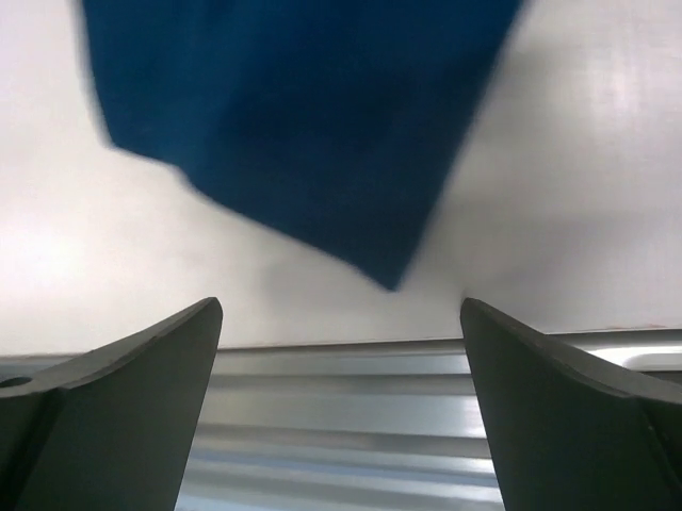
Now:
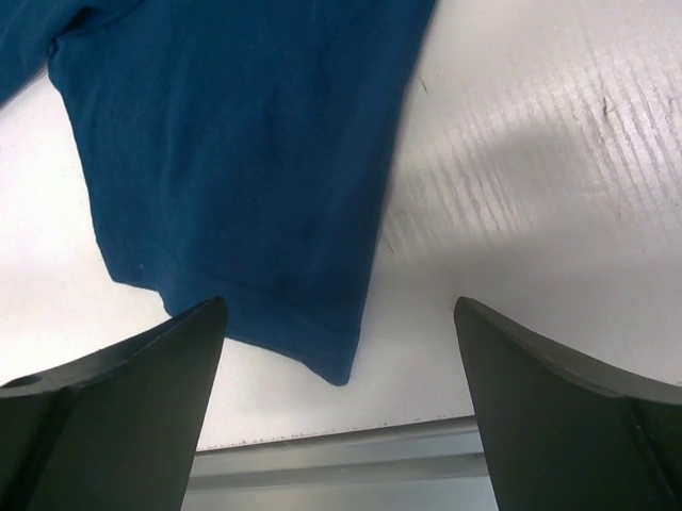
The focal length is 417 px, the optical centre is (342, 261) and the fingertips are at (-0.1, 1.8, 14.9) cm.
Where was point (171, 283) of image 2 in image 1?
[193, 155]
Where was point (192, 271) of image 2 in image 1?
[226, 139]
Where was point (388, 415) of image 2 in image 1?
[435, 328]
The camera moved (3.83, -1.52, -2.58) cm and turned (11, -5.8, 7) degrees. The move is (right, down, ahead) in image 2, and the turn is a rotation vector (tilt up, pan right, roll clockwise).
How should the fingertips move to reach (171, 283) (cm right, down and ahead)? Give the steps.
Match in image 1: (193, 155)
Lens distortion: small
With the camera's turn undone = (193, 155) rotated by (-11, 5.8, -7) degrees = (236, 254)
Parallax in x = 236 - 171 = 65 px
Pixels from centre = 236 - 342 = -106 px
Depth = (focal length · move right - pixels from centre · move ahead) / parallax = (417 · 3.83 - (-106) · (-2.58)) / 65 = (1597.11 - 273.48) / 65 = 1323.63 / 65 = 20.4 cm
Right of the camera = (x - centre x) · depth / focal length = (171 - 342) · 20.4 / 417 = -8.4 cm
Down from the camera = (y - centre y) · depth / focal length = (283 - 261) · 20.4 / 417 = 1.1 cm
Offset = (right, down, depth) - fingertips = (-8.4, 1.1, 20.4) - (-0.1, 1.8, 14.9) = (-8.3, -0.7, 5.5) cm
If I closed now, would that point be between the fingertips? no
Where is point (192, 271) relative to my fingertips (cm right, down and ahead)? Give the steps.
Match in image 1: (226, 139)
Lens distortion: small
With the camera's turn undone = (226, 139) rotated by (-11, 5.8, -7) degrees = (265, 235)
Parallax in x = 265 - 192 = 73 px
Pixels from centre = 265 - 342 = -77 px
Depth = (focal length · move right - pixels from centre · move ahead) / parallax = (417 · 3.83 - (-77) · (-2.58)) / 73 = (1597.11 - 198.66) / 73 = 1398.45 / 73 = 19.2 cm
Right of the camera = (x - centre x) · depth / focal length = (192 - 342) · 19.2 / 417 = -6.9 cm
Down from the camera = (y - centre y) · depth / focal length = (271 - 261) · 19.2 / 417 = 0.5 cm
Offset = (right, down, depth) - fingertips = (-6.9, 0.5, 19.2) - (-0.1, 1.8, 14.9) = (-6.8, -1.3, 4.3) cm
If I closed now, would that point be between the fingertips? no
